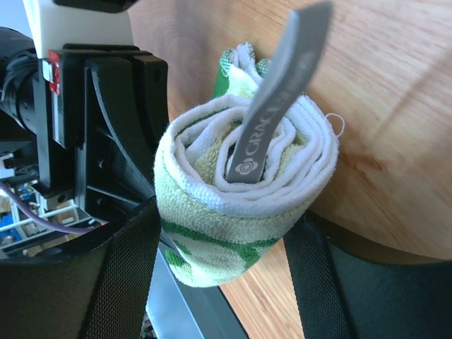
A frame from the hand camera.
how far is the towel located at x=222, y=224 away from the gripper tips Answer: 2.0 inches.
